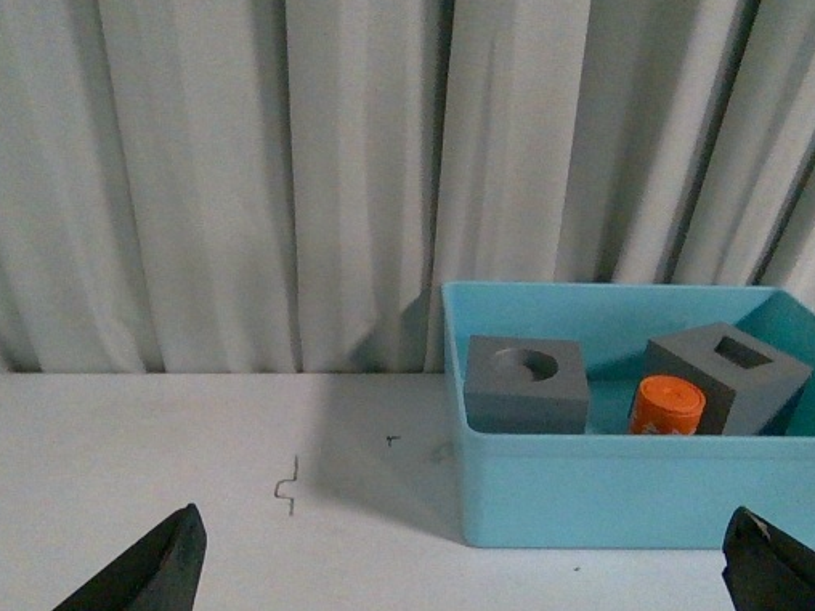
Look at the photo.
Left or right of the claw is the round-recess cube?
Right
How far does the TCP still need to travel forward to reach the level of the blue box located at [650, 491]?
23.8 centimetres
Distance of the round-recess cube from the lens?
44.8 centimetres
How far to the side of the end effector does the blue box lie?
Right 15.6 centimetres
